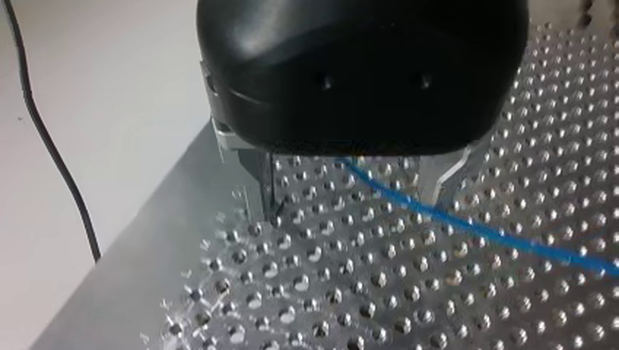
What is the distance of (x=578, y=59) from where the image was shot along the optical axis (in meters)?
0.390

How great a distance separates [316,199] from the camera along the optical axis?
0.949ft

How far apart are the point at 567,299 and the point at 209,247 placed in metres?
0.212

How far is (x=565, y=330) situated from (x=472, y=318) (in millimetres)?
52

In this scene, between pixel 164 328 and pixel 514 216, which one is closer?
pixel 164 328

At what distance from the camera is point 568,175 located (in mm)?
312

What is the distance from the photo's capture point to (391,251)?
273mm

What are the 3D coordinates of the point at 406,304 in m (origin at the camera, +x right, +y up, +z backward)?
(0.052, -0.066, -0.252)

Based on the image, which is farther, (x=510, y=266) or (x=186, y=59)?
(x=186, y=59)

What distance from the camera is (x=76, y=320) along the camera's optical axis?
0.238 meters

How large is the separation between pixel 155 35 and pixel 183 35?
0.024m

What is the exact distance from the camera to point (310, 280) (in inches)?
10.12

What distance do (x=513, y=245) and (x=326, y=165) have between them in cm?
12.9

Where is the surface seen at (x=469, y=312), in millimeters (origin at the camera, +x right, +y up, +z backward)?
(87, -70, -251)

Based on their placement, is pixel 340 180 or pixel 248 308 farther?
pixel 340 180

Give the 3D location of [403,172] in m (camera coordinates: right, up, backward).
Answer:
(0.061, 0.011, -0.305)

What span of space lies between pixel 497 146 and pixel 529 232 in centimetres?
7.2

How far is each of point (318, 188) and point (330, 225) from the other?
2.8 cm

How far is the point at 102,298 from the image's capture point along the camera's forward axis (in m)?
0.245

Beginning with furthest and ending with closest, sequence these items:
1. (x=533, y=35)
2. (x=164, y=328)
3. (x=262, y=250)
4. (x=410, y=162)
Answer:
(x=533, y=35) → (x=410, y=162) → (x=262, y=250) → (x=164, y=328)

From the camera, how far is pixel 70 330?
235mm

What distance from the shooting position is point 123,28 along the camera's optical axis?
397 mm

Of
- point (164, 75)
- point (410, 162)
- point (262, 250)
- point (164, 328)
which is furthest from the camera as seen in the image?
point (164, 75)
